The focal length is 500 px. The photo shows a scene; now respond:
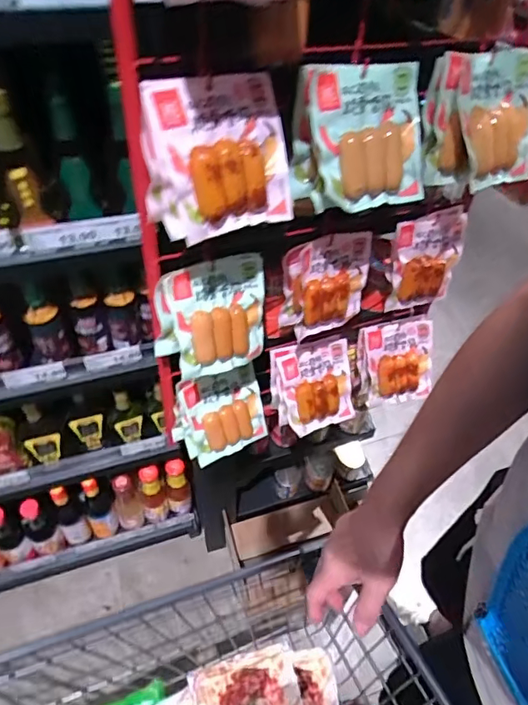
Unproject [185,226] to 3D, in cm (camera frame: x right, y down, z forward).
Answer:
(-8.0, -12.8, 50.5)

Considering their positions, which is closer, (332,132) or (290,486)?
(332,132)

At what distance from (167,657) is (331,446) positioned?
1.996 feet

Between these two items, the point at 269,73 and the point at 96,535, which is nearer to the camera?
the point at 269,73

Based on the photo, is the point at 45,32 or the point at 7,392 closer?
the point at 45,32

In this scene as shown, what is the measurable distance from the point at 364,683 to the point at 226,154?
758mm

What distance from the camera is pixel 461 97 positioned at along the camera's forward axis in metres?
0.561

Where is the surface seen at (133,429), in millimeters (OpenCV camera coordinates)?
(-267, 158, 1024)

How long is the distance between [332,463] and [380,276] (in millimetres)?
640

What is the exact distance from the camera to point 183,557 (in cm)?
135.0

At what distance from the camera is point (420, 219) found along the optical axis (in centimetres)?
71.4

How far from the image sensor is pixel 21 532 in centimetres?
110.7

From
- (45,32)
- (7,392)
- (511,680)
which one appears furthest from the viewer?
(7,392)

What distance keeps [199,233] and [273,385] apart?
0.419m

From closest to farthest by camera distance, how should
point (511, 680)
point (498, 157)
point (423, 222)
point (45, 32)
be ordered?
1. point (511, 680)
2. point (45, 32)
3. point (498, 157)
4. point (423, 222)

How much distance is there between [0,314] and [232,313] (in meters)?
0.361

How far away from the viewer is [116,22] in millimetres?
490

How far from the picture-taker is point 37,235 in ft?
2.113

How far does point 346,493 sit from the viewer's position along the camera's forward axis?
1.402m

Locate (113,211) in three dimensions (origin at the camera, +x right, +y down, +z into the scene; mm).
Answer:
(-207, -194, 687)

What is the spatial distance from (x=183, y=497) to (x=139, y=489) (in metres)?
0.119

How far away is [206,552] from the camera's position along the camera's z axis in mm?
1373

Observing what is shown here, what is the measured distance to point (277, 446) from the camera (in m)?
1.139
